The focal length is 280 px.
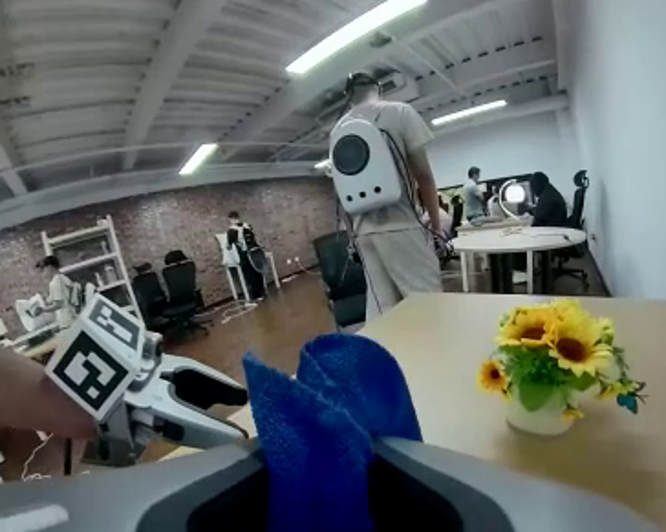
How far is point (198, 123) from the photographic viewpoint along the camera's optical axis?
3540mm

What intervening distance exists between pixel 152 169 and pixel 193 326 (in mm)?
2586

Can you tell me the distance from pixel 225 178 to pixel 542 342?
217.87 inches

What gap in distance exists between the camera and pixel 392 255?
4.527 ft

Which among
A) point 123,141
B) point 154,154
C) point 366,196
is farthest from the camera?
point 154,154

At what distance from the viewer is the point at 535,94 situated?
12.138ft

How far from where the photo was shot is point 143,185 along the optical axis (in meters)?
3.970

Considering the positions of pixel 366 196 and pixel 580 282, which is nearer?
pixel 366 196

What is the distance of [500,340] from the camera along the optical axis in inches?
11.77

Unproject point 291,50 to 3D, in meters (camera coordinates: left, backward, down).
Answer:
(0.417, -2.483, -2.210)

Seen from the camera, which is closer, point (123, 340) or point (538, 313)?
point (123, 340)

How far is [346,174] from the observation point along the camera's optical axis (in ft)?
4.074

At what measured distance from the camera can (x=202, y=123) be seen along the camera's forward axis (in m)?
3.587

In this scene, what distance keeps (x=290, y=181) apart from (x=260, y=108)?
2.636 metres

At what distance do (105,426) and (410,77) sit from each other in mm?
4392

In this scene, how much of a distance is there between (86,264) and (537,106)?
273.37 inches

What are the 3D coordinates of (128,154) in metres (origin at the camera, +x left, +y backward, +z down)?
(2.760, -3.218, -1.590)

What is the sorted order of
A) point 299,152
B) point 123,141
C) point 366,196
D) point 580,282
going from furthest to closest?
point 299,152 → point 123,141 → point 580,282 → point 366,196

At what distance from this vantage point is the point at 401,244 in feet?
4.433

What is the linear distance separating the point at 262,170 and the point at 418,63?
11.495 feet

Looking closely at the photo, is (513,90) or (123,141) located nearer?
(123,141)

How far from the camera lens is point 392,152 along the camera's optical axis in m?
1.251

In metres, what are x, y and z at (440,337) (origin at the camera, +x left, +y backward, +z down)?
(-0.261, -0.629, 0.170)
